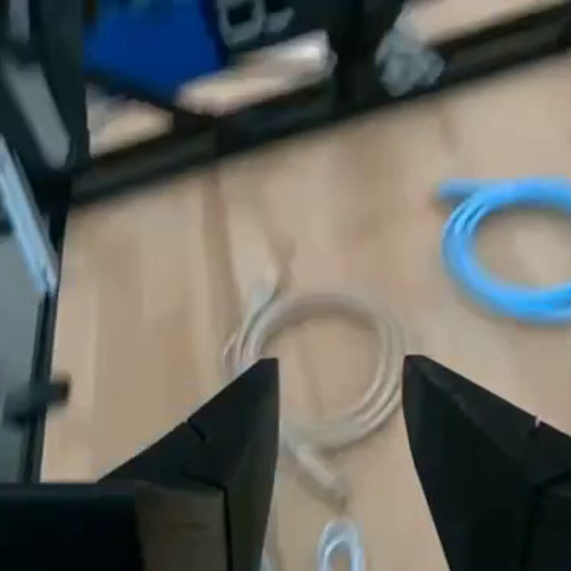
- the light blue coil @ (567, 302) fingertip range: 32.2cm.
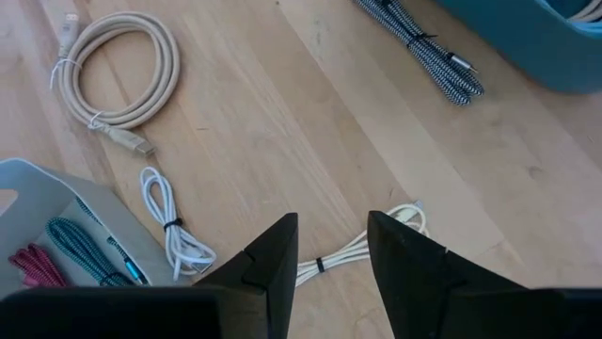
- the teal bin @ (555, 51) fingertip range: 21.6cm.
